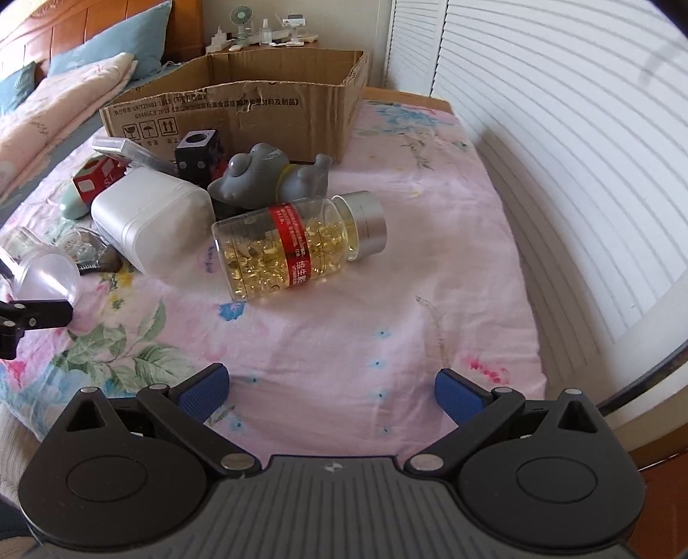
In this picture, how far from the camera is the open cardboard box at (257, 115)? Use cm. 23.0
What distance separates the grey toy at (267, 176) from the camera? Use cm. 18.8
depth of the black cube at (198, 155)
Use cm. 20.9
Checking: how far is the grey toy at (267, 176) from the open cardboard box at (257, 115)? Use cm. 8.7
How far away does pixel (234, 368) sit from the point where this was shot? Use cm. 15.3
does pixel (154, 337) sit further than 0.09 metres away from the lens yep
